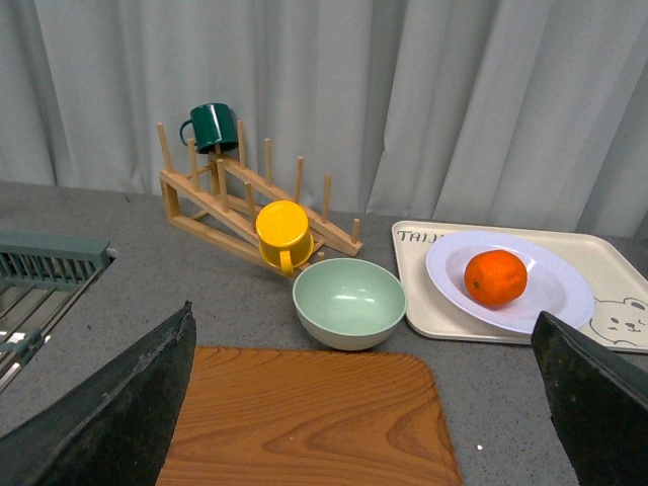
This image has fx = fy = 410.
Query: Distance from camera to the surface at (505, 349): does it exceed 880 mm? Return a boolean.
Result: false
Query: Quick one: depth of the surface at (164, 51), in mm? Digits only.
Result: 649
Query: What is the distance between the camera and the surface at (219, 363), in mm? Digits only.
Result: 439
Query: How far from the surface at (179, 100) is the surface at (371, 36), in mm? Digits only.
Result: 336
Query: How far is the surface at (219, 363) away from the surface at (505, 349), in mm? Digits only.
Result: 344
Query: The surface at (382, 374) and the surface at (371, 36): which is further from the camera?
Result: surface at (371, 36)
